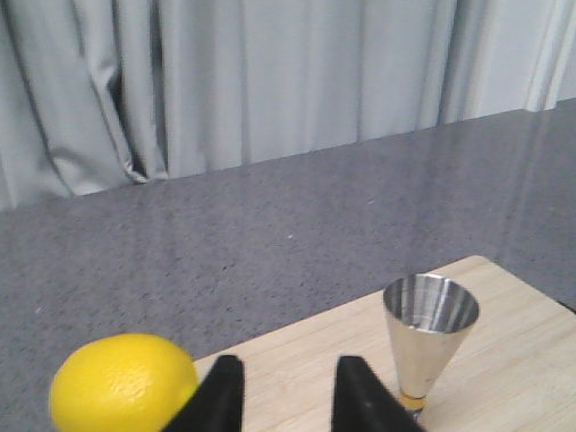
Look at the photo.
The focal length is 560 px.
1. Fingertips: closer than 0.1 meters to the lemon?
no
